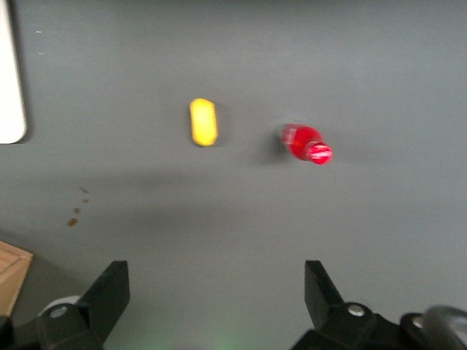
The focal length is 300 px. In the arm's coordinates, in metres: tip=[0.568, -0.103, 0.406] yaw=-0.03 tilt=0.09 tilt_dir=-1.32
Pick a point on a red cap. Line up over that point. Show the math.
Red cap: pixel (318, 155)
Going straight down, the gripper lands at: (221, 144)
Offset right in the picture ≈ 0.125 m
Offset up in the picture ≈ 0.012 m, ignoring height (the point only appears below the landing spot because of the viewpoint)
Picture right, in the arm's axes = (cos(yaw), sin(yaw)) = (cos(-0.03), sin(-0.03)) = (1.000, -0.030)
Picture up, in the arm's axes = (-sin(yaw), cos(yaw)) = (0.030, 1.000)
Move = offset right · picture right + offset up · picture up = 0.125 · (1.000, -0.030) + 0.012 · (0.030, 1.000) = (0.125, 0.008) m
Target = tip + move = (0.568, -0.103) + (0.125, 0.008) = (0.693, -0.095) m
Length of the move = √(0.125² + 0.008²) = 0.125 m
Already lined up (within 0.02 m)? 0.125 ≥ 0.02, so no
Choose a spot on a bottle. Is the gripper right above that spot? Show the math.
Bottle: pixel (304, 143)
Going straight down, the gripper lands at: (221, 144)
Offset right in the picture ≈ 0.116 m
Offset up in the picture ≈ 0.022 m
Picture right, in the arm's axes = (cos(yaw), sin(yaw)) = (cos(-0.03), sin(-0.03)) = (1.000, -0.030)
Picture up, in the arm's axes = (-sin(yaw), cos(yaw)) = (0.030, 1.000)
Move = offset right · picture right + offset up · picture up = 0.116 · (1.000, -0.030) + 0.022 · (0.030, 1.000) = (0.117, 0.019) m
Target = tip + move = (0.568, -0.103) + (0.117, 0.019) = (0.685, -0.084) m
Length of the move = √(0.117² + 0.019²) = 0.119 m
Lined up (within 0.02 m)? 0.119 ≥ 0.02, so no
